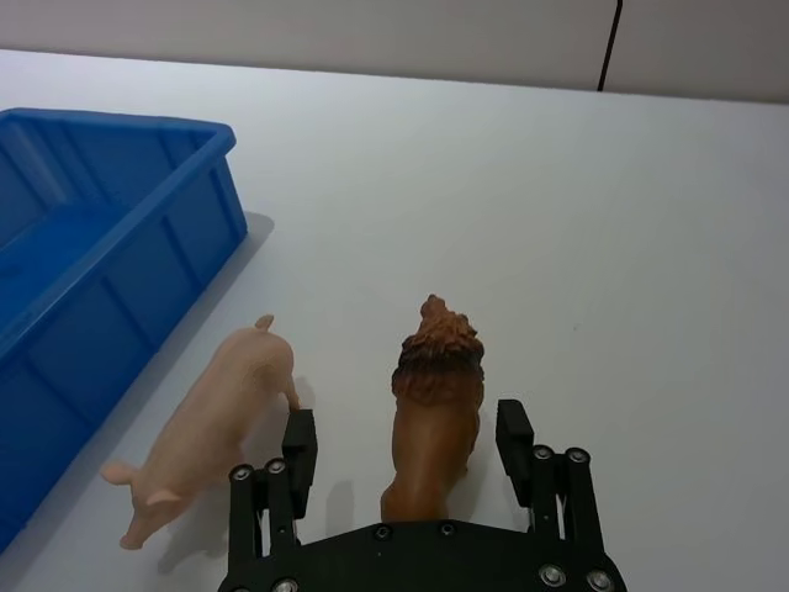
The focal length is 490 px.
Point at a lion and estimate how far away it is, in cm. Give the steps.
Position in the image: (435, 382)
Edges: (396, 407), (478, 414)
Apparent size = sqrt((478 - 396)^2 + (414 - 407)^2) = 82 px
Actual size ≈ 2.8 cm
Distance from the camera = focal length * actual size / apparent size = 490 * 2.8 / 82 = 16.7 cm
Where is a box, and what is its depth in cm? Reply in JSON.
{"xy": [148, 233], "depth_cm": 23.6}
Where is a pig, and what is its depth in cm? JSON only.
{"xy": [216, 427], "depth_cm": 17.8}
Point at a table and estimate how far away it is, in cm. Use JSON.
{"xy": [617, 210], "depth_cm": 31.7}
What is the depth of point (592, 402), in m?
0.225
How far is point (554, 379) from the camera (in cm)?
23.6
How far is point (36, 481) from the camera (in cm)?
20.2
